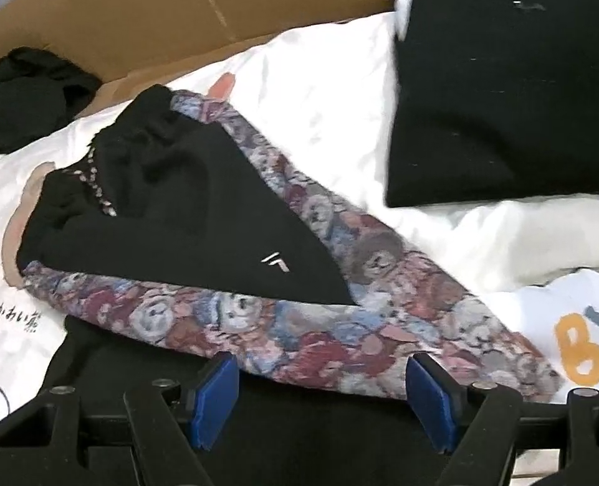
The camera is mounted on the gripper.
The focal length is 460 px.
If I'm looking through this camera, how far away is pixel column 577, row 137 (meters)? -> 0.255 m
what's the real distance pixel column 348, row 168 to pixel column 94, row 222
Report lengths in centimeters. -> 23.8 cm
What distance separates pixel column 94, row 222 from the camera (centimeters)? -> 40.6 cm
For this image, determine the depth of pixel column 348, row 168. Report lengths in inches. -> 14.7 in
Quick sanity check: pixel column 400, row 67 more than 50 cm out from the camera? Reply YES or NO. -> NO
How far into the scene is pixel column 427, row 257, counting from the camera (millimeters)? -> 289 mm
